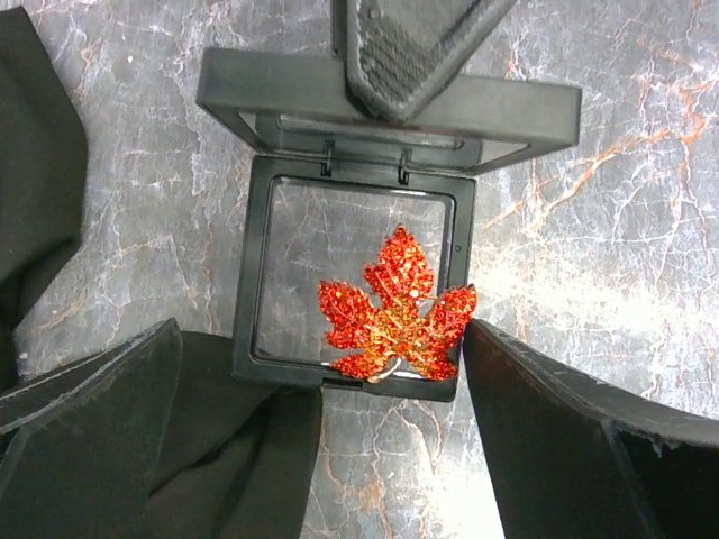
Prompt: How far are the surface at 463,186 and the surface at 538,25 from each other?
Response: 5.0 inches

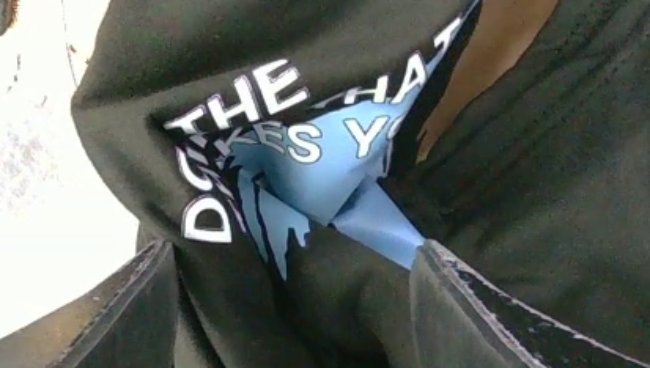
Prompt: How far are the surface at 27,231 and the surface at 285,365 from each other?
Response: 7.8 inches

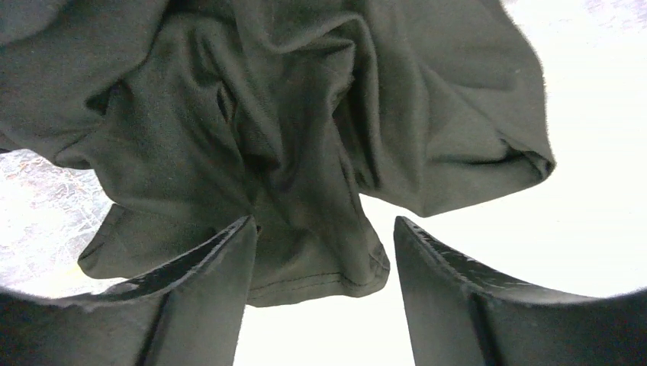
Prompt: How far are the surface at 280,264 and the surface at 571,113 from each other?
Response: 7.9 inches

